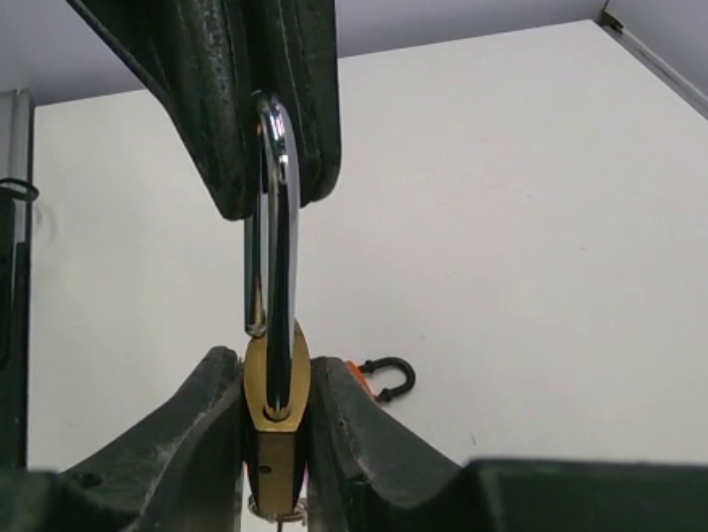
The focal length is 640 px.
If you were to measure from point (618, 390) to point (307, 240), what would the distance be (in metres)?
0.274

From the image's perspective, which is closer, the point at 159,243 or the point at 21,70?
the point at 159,243

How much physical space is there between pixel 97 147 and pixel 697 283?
22.71 inches

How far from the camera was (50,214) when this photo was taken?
57.8cm

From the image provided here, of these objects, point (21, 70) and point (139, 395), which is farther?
point (21, 70)

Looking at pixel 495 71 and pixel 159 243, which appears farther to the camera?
pixel 495 71

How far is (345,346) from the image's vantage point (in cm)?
49.1

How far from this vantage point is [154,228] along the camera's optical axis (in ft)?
1.868

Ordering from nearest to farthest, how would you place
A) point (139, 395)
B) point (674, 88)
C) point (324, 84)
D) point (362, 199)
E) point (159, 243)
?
point (324, 84) → point (139, 395) → point (159, 243) → point (362, 199) → point (674, 88)

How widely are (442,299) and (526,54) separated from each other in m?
0.410

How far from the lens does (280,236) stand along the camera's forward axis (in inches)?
3.93

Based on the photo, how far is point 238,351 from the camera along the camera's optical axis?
48.4 centimetres

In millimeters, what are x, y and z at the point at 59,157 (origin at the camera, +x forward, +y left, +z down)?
(633, 306, -113)

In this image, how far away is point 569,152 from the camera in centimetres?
66.6

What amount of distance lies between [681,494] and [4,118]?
2.528 feet

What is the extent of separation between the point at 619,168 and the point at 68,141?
0.564m

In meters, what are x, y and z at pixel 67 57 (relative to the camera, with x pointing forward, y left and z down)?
(0.698, 0.327, -0.238)

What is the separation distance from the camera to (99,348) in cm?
47.9

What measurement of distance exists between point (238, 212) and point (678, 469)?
78 millimetres

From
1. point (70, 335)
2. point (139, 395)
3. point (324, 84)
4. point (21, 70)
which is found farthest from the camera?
point (21, 70)

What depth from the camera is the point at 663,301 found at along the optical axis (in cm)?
53.8

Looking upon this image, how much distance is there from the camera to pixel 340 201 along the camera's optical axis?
1.975 ft

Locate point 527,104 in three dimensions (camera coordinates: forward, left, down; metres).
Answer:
(0.722, -0.188, -0.177)
